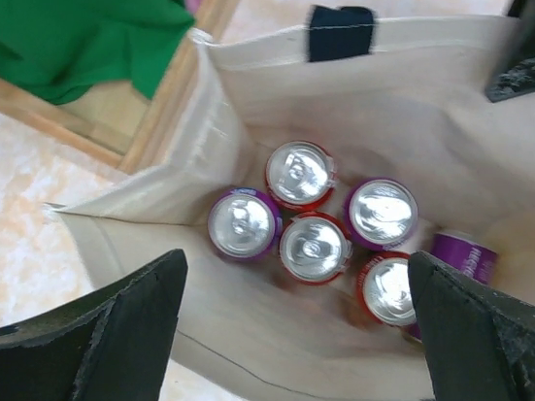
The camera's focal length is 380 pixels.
> How far to the side of the end effector does the purple aluminium drink can at (455, 247) lie, in inches?
6 inches right.
> How far to the side of the end effector does the canvas bag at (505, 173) lie, in inches?
6 inches right.
> How far ahead, along the approach direction, is the purple aluminium drink can at (455, 247) from the gripper fingers, in inches?
5 inches.
> The canvas bag — how far ahead of the fingertips along the approach axis, in inches?
5 inches.
